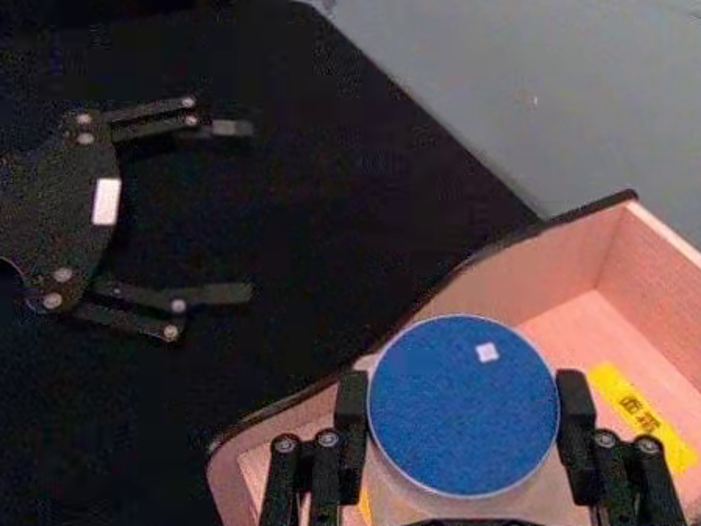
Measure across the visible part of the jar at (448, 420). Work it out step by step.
Real span ≈ 4.5 cm
Edges: (368, 425), (557, 414)
Span in pixels = √((557 − 368)² + (425 − 414)²) = 189 px
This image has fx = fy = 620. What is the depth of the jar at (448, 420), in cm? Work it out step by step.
Distance from the camera = focal length × real span ÷ span in pixels = 620 × 4.5 ÷ 189 = 14.8 cm
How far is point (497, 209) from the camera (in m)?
0.464
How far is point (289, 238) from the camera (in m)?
0.422
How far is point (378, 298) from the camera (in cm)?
38.7
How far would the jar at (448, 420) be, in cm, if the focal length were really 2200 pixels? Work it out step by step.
Distance from the camera = focal length × real span ÷ span in pixels = 2200 × 4.5 ÷ 189 = 52.4 cm
